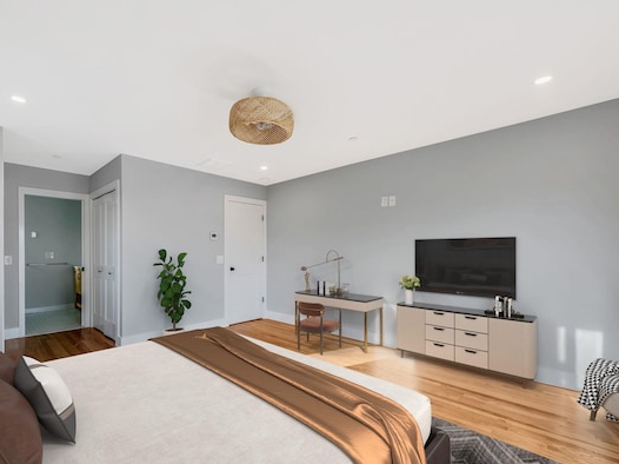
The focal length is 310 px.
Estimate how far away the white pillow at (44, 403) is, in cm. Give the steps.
Opposite edges: (19, 357), (75, 440)
True size ≈ 37.6 cm
Size in the image = √((75 - 19)² + (440 - 357)²) = 100 px
Distance from the camera = focal length · true size / size in the image = 310 · 37.6 / 100 = 116.6 cm
